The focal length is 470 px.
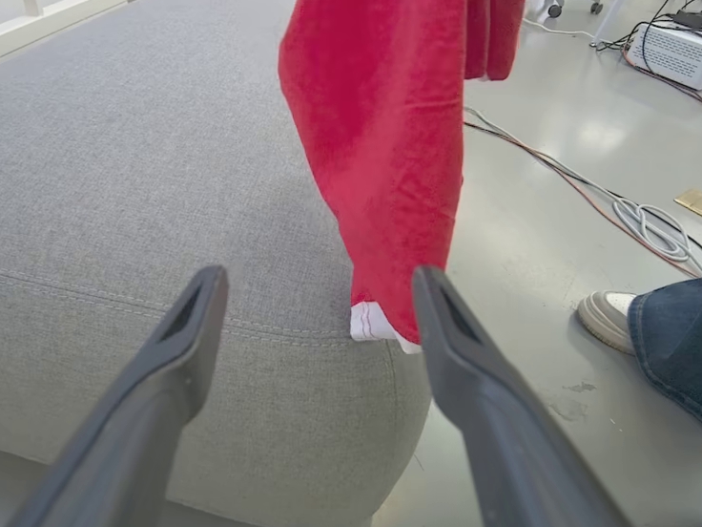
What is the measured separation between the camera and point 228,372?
0.950 feet

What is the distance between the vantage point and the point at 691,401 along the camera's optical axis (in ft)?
2.236

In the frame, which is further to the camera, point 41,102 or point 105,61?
point 105,61

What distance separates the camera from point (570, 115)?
1.479 metres

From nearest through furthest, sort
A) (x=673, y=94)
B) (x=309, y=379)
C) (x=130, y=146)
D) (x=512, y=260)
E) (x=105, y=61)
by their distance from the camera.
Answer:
(x=309, y=379) < (x=130, y=146) < (x=105, y=61) < (x=512, y=260) < (x=673, y=94)

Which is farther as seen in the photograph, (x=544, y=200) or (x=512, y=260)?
(x=544, y=200)

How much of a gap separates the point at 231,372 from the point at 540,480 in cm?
25.0

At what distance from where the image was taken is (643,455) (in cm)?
63.6

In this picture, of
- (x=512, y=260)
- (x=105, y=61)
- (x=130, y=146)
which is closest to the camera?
(x=130, y=146)

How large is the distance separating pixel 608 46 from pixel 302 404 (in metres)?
2.419

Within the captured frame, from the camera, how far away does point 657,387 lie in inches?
28.42

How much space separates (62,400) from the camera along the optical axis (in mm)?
307

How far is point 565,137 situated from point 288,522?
1.303 meters

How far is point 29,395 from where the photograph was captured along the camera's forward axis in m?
0.309

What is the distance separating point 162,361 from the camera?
77mm

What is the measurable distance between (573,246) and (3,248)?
956mm

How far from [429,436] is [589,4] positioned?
119.75 inches

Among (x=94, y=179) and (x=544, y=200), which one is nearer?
(x=94, y=179)

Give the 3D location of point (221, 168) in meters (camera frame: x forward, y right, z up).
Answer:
(0.353, -0.102, 0.075)

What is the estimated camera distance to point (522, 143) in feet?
4.237

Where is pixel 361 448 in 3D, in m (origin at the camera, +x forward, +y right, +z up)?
(0.323, 0.006, -0.127)

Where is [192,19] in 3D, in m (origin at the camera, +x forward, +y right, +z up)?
(0.569, -0.204, 0.315)

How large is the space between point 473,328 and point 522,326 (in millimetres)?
736
